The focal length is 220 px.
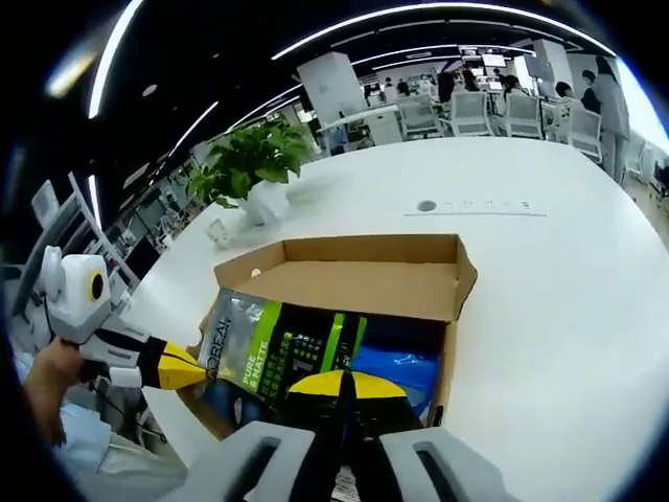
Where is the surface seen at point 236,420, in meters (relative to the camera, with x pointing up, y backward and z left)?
(-0.126, -0.136, 0.091)

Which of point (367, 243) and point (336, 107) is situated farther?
point (336, 107)

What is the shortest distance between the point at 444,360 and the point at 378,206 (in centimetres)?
39.8

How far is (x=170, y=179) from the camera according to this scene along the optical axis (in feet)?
14.301

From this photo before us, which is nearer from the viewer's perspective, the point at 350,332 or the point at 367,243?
the point at 350,332

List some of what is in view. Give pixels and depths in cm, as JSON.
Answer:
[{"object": "pouch", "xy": [282, 350], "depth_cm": 14.2}, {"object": "potted plant", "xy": [251, 167], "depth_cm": 49.1}]

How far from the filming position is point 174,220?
434.4 cm

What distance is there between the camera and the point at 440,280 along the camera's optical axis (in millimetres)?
219

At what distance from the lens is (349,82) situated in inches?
150.75

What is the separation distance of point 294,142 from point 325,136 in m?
3.520

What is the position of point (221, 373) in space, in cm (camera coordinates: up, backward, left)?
(-9.0, -15.4, 10.8)

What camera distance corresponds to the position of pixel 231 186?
0.505 meters

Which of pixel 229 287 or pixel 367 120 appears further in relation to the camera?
pixel 367 120

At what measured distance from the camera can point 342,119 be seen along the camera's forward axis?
10.010 feet

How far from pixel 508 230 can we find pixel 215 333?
423 millimetres

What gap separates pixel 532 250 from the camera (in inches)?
9.59

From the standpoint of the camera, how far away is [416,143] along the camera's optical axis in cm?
76.6

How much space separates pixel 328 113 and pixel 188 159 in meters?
4.061
